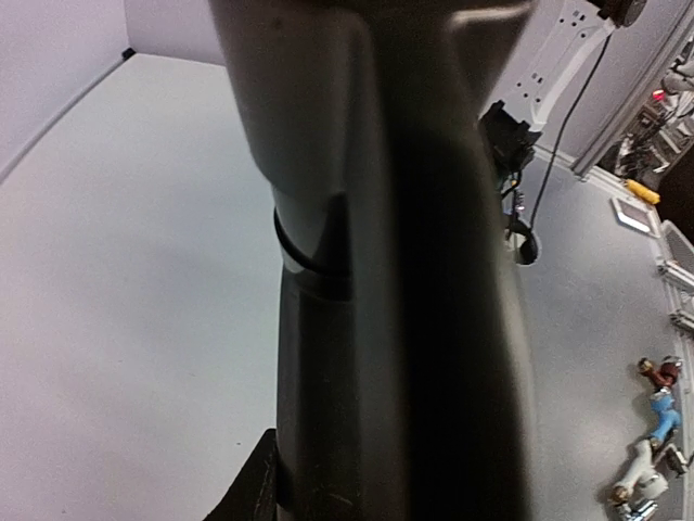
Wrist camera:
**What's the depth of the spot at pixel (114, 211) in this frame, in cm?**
Approximately 44.2 centimeters.

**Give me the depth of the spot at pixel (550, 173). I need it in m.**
Approximately 0.650 meters.

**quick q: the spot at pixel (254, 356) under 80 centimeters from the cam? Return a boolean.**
True

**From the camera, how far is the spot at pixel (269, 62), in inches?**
Approximately 1.9 inches.

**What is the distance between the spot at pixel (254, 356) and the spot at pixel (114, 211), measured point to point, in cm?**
Approximately 28.2 centimeters.

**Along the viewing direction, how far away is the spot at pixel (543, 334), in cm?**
Approximately 44.5 centimeters.

